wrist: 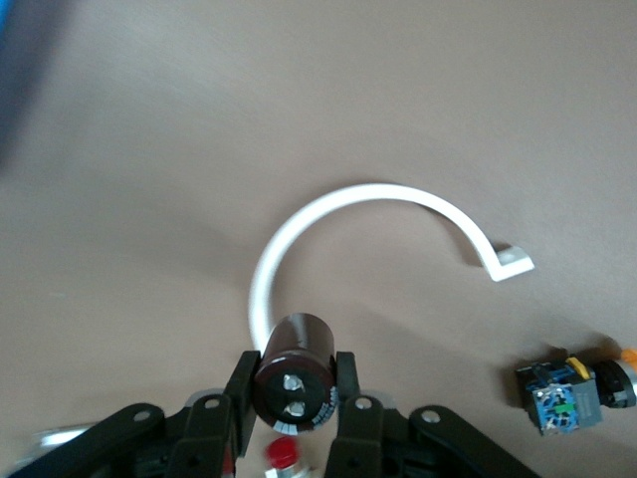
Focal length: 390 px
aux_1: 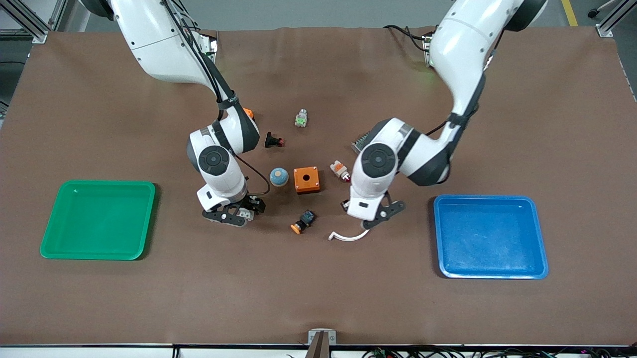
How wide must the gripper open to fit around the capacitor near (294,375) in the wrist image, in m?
Approximately 0.029 m
